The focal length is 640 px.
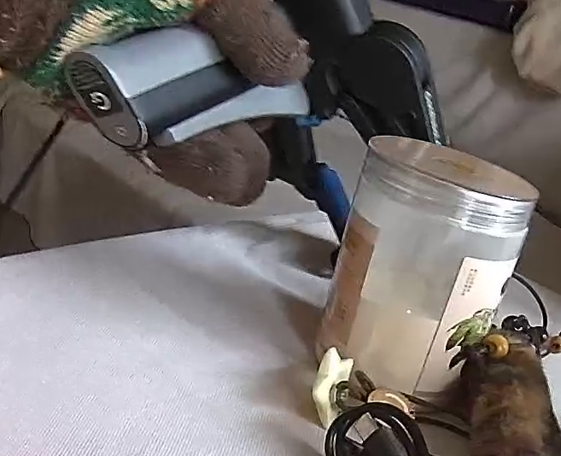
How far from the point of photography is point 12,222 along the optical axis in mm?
1020

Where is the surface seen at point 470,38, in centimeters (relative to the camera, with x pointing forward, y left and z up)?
(110.3, -33.9, 36.2)

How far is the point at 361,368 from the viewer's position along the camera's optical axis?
0.26m

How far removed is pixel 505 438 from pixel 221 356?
0.13 metres

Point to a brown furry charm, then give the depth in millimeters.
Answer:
[513,421], 213 millimeters

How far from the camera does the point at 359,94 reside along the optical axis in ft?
1.01

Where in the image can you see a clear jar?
(436,259)

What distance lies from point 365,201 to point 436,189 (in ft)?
0.11

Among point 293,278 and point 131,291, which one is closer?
point 131,291

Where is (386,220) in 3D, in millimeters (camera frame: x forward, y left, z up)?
(246, -41, 3)

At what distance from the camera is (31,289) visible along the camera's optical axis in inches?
11.61

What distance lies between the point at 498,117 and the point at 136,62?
94.8 centimetres

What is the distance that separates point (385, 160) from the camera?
0.25m

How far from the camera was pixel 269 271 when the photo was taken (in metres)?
0.36

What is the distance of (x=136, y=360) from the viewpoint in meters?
0.26

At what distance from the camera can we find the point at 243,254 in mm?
375

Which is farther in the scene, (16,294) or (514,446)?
(16,294)

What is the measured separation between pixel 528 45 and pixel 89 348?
0.93 meters

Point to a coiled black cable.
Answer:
(375, 453)

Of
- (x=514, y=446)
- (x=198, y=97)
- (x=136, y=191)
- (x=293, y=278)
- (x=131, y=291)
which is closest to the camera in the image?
(x=514, y=446)
